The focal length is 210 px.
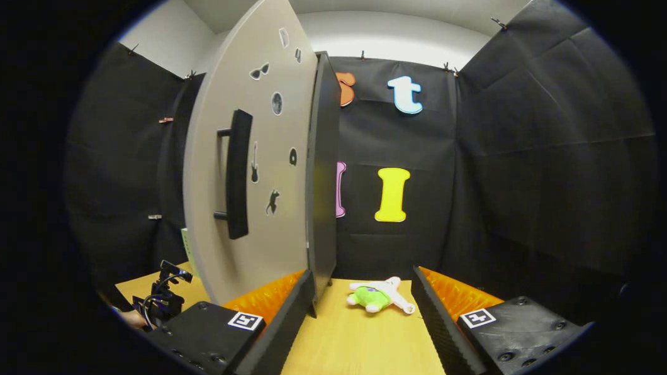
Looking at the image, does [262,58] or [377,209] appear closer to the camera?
[262,58]

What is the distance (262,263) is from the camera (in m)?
0.262

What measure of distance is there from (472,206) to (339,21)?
6.290 ft

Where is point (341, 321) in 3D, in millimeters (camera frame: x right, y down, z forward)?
(6, 486, 519)

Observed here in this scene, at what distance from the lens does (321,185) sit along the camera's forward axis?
0.520 meters

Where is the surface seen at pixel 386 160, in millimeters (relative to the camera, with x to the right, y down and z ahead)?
(237, -134, 875)

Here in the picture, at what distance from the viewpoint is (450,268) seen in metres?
0.775

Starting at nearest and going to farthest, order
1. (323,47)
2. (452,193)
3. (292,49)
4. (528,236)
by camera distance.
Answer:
1. (292,49)
2. (528,236)
3. (452,193)
4. (323,47)

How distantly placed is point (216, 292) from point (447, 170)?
965 millimetres

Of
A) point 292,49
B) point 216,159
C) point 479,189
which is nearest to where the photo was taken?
point 216,159

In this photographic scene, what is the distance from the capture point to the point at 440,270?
2.807 ft

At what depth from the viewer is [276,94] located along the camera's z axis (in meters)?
0.283

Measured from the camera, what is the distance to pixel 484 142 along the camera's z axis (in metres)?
0.614

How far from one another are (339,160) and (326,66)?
1.628ft

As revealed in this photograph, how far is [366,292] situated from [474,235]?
496mm

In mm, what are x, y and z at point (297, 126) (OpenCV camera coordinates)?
(-75, -137, 384)

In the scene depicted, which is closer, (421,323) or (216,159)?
(216,159)

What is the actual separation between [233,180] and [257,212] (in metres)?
0.101

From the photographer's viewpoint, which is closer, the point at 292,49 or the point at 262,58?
the point at 262,58

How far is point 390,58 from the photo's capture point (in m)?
0.919

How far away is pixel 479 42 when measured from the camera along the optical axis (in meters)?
1.062

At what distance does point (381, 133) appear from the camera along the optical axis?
87.3 centimetres

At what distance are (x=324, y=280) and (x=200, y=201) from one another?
1.698 feet
